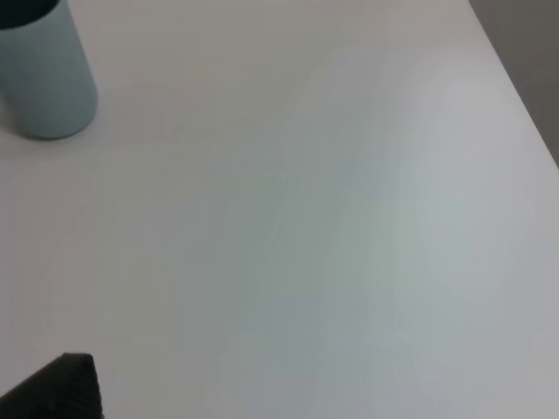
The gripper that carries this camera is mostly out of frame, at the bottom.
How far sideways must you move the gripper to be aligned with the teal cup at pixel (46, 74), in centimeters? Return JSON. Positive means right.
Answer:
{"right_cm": -18.1}
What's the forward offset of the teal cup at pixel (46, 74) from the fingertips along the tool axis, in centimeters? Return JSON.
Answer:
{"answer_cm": 33.6}
